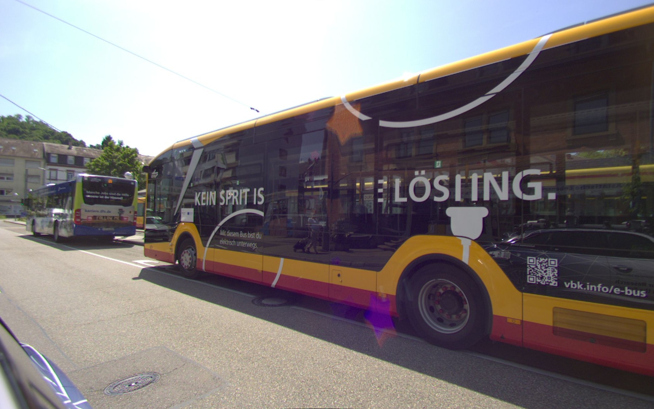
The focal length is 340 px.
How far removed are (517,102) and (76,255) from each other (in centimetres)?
1354

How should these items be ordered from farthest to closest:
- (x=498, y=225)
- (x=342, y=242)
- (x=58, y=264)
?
1. (x=58, y=264)
2. (x=342, y=242)
3. (x=498, y=225)

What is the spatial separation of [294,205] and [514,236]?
20.4 ft

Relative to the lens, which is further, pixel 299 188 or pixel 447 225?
pixel 299 188

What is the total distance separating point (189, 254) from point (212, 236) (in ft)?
3.53

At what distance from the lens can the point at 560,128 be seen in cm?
468

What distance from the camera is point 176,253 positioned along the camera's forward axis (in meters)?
8.11

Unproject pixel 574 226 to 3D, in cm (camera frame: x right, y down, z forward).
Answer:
(220, 20, 297)

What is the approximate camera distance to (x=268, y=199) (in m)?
5.95

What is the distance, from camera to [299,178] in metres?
8.83

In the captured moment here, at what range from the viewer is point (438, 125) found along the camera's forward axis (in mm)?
4023

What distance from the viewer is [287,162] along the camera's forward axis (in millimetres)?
6811

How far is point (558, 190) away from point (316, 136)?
3.07 m

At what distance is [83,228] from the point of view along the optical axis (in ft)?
48.7

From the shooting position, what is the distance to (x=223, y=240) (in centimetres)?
673

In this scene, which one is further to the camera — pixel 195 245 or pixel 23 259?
pixel 23 259

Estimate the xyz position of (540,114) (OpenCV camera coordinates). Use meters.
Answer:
(2.16, -0.85, 3.35)

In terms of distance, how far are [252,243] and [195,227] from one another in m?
2.18

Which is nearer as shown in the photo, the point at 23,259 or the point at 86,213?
the point at 23,259

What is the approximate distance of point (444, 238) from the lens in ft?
12.4

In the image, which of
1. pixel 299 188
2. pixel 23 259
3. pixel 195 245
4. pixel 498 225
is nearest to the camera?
pixel 498 225

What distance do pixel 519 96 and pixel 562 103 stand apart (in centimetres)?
40

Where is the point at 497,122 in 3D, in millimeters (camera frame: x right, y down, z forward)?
(1896, -842, 3663)
